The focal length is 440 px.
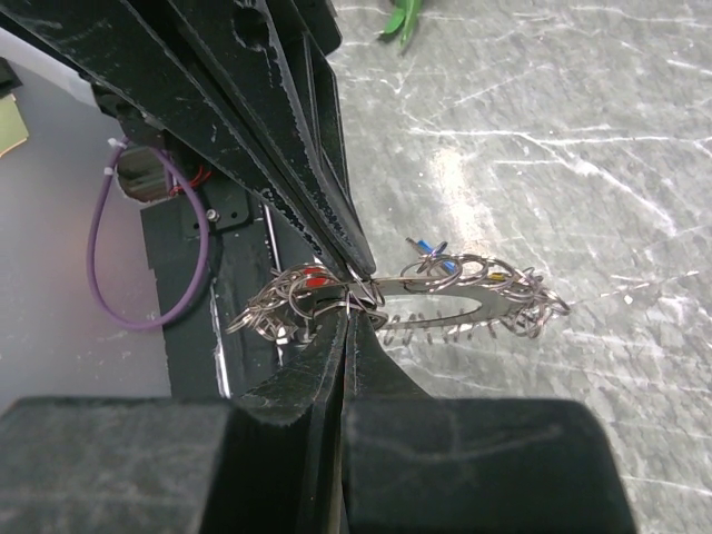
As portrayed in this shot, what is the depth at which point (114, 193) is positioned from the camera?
0.459 metres

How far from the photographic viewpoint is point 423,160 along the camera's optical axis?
1.371 ft

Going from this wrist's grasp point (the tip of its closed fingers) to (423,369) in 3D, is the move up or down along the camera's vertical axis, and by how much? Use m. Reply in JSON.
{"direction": "down", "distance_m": 0.072}

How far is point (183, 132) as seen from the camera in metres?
0.111

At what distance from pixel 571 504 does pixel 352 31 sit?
1.663ft

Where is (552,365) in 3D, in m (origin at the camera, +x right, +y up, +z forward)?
(0.156, -0.084, 0.362)

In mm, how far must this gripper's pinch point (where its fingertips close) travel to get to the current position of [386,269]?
253

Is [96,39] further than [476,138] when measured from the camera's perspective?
No

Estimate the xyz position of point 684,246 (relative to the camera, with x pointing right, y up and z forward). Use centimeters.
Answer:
(27.1, 1.5, 36.6)

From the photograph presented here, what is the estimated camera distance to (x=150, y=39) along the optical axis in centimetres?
9.5

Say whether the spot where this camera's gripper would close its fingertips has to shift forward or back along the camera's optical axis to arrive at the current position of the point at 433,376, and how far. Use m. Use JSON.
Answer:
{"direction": "forward", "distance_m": 0.225}

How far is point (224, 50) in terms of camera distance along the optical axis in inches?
3.95

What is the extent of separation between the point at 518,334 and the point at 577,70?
0.260m

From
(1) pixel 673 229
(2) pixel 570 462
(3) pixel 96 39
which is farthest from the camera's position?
(1) pixel 673 229

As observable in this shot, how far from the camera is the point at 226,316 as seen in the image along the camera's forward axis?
41.0 centimetres

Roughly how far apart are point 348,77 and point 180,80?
379 mm

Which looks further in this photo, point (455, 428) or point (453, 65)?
point (453, 65)

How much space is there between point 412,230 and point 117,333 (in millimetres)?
303

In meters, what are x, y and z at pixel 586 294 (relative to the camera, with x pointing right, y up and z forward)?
(0.189, -0.025, 0.370)

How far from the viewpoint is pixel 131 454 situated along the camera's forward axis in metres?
0.031

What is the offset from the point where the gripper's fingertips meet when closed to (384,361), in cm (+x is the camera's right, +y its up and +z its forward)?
(1.0, -0.3, -5.1)

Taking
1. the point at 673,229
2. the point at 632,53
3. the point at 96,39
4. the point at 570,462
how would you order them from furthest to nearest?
the point at 632,53, the point at 673,229, the point at 96,39, the point at 570,462

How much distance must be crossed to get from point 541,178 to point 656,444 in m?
0.237

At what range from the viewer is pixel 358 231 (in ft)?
0.480

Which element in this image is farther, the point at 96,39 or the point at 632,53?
the point at 632,53

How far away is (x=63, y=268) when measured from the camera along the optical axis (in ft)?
1.474

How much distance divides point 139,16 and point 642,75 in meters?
0.455
